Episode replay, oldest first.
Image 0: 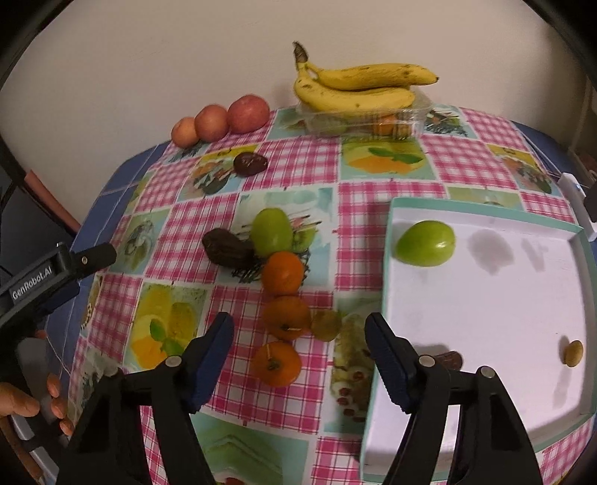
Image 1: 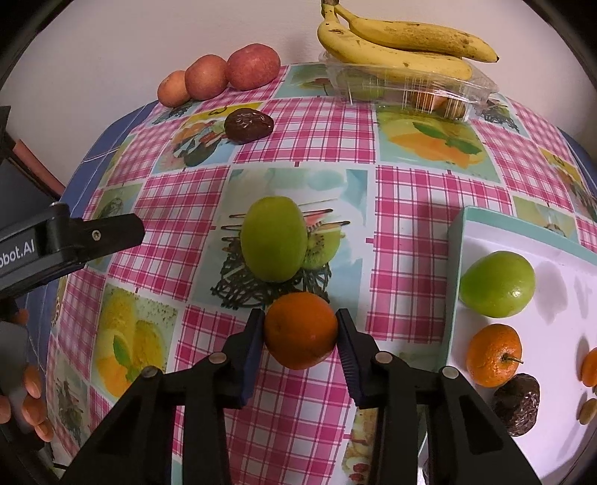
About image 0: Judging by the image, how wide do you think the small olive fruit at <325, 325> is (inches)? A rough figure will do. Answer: 1
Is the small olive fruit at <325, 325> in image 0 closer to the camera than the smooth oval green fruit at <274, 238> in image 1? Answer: No
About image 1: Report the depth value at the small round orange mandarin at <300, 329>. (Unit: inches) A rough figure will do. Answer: 4
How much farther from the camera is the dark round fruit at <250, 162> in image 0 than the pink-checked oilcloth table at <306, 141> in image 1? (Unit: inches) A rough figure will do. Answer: 3
